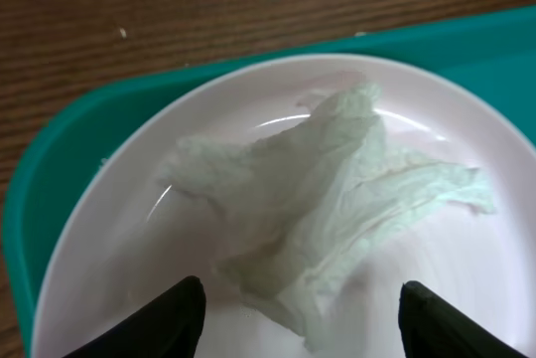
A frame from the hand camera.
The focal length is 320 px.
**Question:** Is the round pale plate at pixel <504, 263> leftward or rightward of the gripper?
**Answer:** right

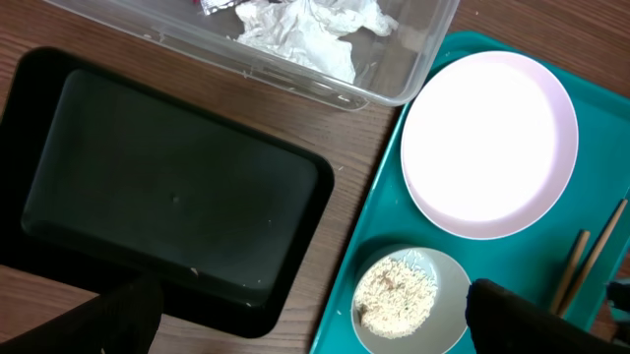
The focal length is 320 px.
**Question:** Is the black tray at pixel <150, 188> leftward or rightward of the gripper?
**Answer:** left

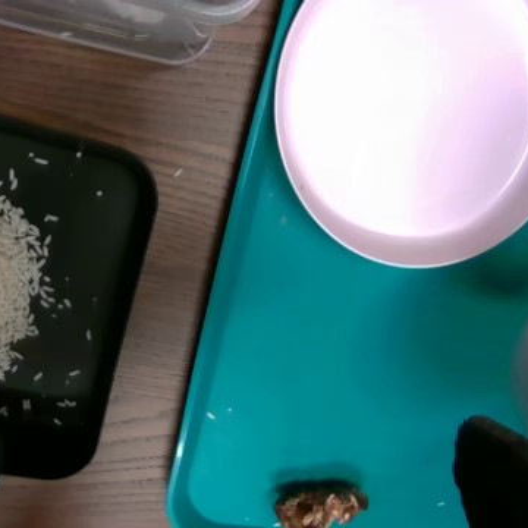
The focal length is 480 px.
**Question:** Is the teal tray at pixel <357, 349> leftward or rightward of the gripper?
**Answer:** right

